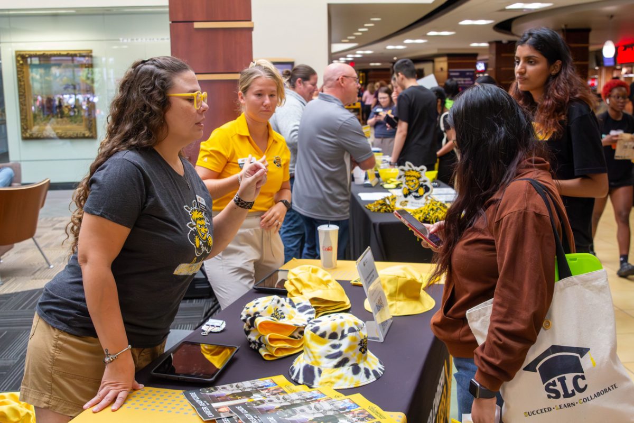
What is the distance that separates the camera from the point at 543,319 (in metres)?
1.20

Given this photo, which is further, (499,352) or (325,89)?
(325,89)

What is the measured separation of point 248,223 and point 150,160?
3.46ft

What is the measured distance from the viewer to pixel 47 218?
7.96m

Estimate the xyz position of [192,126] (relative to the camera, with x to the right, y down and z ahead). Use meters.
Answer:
(-0.33, -0.23, 1.51)

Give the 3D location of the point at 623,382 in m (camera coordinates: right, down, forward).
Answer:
(0.64, 0.36, 1.19)

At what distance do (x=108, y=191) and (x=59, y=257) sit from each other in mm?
5290

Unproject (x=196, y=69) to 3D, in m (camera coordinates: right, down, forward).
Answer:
(-0.75, -0.88, 3.51)

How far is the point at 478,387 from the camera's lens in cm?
127

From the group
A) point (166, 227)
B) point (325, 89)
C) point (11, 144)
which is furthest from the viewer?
point (11, 144)

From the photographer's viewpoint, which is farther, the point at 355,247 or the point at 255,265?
the point at 355,247

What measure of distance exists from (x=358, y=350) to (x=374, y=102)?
11849 millimetres

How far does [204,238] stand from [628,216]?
4421mm

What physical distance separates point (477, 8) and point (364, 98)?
6752 mm

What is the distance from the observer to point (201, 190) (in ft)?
5.66

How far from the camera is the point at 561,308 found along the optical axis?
1197 mm

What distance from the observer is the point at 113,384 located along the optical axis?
52.7 inches

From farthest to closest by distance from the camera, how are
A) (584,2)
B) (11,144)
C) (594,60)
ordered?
1. (594,60)
2. (584,2)
3. (11,144)

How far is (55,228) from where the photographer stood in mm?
7383

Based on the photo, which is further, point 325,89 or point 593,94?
point 325,89

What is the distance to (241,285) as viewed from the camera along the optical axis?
7.90 ft

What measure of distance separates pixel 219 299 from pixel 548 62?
5.50ft

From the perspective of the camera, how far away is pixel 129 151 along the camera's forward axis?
1432 mm
